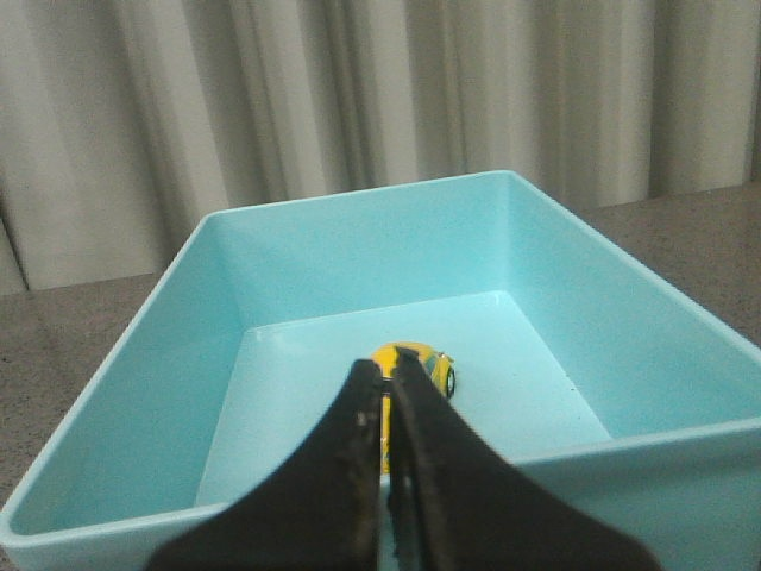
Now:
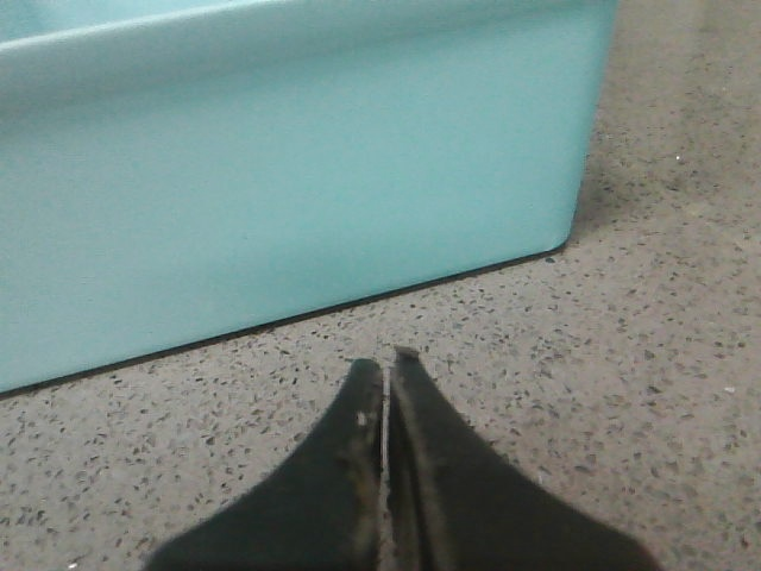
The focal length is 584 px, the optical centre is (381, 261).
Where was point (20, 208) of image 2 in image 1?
out of view
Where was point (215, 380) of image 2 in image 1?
out of view
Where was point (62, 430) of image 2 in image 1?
out of view
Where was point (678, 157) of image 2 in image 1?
out of view
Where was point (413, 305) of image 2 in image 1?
out of view
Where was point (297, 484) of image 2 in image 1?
on the gripper
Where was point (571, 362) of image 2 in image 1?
out of view
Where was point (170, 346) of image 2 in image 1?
out of view
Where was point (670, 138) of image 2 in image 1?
out of view
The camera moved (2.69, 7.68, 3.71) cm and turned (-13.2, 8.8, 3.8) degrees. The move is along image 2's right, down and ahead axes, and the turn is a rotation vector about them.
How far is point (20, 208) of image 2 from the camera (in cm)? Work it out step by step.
Same point in image 1: out of view, so can't triangulate
Estimated depth ≈ 14.7 cm
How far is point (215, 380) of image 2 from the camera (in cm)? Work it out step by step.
Same point in image 1: out of view, so can't triangulate
Estimated depth ≈ 18.1 cm
